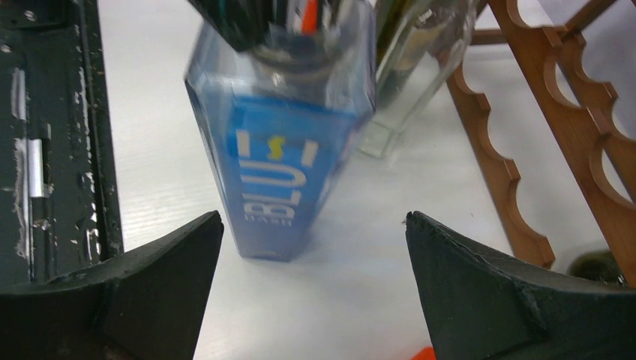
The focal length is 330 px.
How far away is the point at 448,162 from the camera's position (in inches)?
16.64

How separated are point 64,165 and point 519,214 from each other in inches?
20.65

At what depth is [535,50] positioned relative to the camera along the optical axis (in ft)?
1.052

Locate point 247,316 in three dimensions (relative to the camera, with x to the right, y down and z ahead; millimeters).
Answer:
(-69, 136, 325)

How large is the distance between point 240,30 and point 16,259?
37.1 centimetres

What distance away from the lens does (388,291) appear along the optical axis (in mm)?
352

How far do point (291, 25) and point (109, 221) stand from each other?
1.124ft

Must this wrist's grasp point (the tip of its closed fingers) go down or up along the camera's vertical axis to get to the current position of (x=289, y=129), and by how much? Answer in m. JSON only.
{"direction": "up", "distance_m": 0.035}

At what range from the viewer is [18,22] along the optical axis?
0.400 m

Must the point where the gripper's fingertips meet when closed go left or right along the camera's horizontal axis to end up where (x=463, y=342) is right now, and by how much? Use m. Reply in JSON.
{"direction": "right", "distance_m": 0.044}

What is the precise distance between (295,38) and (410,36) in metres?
0.189

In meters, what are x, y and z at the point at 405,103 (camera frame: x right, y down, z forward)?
(0.082, -0.072, 0.300)

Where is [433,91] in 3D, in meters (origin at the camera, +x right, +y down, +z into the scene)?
(0.101, -0.077, 0.279)

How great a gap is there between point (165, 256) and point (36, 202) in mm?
346

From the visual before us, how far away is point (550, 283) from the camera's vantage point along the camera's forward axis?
0.222ft

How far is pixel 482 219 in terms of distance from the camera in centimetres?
39.9

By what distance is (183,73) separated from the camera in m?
0.417

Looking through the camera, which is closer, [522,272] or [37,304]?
[37,304]

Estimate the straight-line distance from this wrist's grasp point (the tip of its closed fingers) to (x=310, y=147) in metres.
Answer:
0.040

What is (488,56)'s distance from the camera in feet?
1.642

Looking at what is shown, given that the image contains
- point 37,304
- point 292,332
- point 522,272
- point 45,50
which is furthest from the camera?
point 45,50

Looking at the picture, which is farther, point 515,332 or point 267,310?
point 267,310

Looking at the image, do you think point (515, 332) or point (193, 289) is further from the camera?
point (193, 289)

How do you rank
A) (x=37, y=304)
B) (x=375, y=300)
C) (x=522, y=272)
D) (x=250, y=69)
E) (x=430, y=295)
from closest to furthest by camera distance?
(x=37, y=304)
(x=522, y=272)
(x=250, y=69)
(x=430, y=295)
(x=375, y=300)

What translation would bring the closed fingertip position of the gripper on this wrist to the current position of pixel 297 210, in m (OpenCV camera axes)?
(-0.009, 0.000, 0.038)

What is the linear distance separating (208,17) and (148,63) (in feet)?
1.288

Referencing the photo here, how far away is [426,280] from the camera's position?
0.399ft
